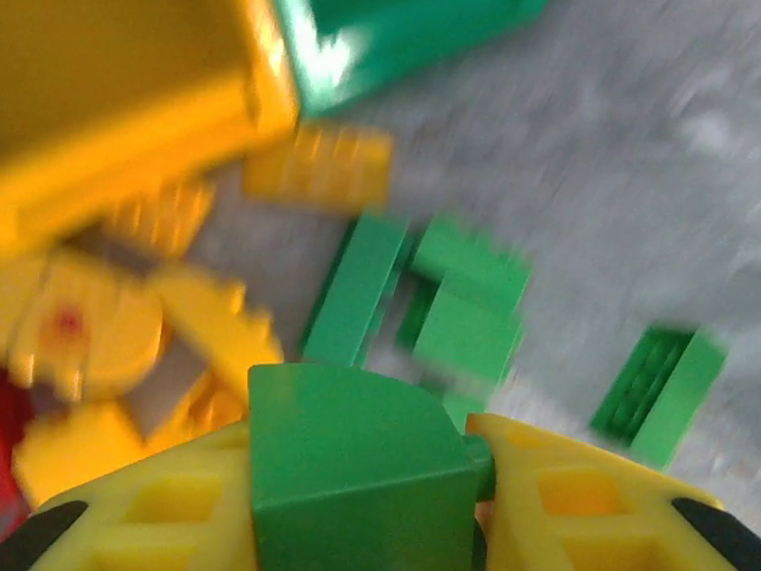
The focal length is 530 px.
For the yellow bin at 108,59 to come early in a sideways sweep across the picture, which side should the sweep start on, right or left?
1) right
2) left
2)
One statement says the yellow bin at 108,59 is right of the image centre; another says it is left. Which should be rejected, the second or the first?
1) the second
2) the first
2)
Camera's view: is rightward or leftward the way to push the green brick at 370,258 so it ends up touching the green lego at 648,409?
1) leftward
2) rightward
2)
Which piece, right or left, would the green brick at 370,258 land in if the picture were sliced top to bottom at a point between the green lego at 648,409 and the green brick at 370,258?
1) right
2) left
2)
